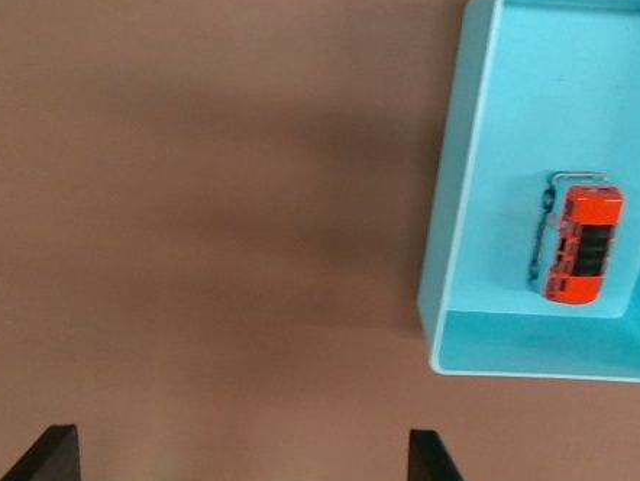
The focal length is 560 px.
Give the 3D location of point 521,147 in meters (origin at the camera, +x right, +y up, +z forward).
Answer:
(0.185, 0.086, 0.527)

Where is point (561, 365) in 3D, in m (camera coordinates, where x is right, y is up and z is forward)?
(0.208, -0.108, 0.496)

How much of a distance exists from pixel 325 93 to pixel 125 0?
184 millimetres

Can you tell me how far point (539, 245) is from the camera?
1.824 ft

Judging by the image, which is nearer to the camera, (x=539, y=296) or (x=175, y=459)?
(x=539, y=296)

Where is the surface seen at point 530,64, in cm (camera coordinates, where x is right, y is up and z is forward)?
(18.3, 15.4, 49.9)

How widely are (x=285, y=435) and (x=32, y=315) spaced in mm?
299

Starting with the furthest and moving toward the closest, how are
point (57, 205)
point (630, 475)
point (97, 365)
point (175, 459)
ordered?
point (630, 475)
point (175, 459)
point (97, 365)
point (57, 205)

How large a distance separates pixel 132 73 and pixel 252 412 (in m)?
0.370

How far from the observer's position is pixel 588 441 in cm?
65.8

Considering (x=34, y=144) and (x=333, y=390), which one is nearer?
(x=34, y=144)

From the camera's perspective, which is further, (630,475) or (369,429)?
(630,475)

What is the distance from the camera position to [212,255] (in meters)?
0.541

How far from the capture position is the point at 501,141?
1.718 feet

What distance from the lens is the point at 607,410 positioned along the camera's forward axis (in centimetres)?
64.5

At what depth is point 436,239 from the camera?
0.492m

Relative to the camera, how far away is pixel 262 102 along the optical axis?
0.493 m

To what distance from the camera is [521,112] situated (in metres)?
0.515

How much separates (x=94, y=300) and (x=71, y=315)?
0.030 meters

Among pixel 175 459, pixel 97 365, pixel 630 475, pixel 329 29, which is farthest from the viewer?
pixel 630 475

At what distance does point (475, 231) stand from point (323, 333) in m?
0.183

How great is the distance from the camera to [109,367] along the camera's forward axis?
57.6cm

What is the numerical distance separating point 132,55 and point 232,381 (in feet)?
1.114
